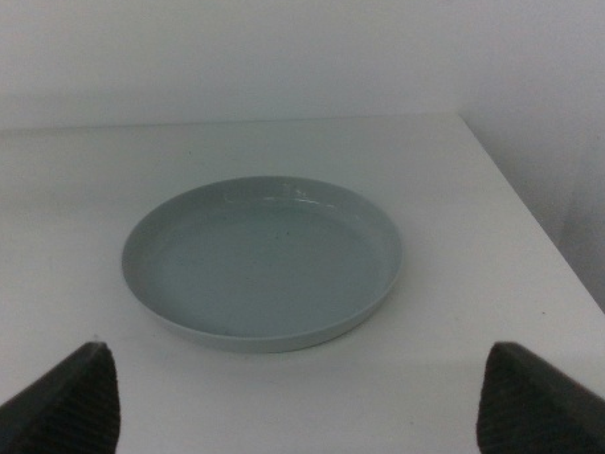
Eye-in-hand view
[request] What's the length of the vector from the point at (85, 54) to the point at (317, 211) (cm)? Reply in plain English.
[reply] Measured in 3D, the distance from the point at (85, 54) to the point at (317, 211) is 30 centimeters.
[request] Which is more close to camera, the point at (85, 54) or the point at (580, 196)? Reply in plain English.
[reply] Measured from the camera, the closer of the point at (85, 54) and the point at (580, 196) is the point at (85, 54).
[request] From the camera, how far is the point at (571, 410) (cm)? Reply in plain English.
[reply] The image puts the point at (571, 410) at a depth of 9 centimeters.
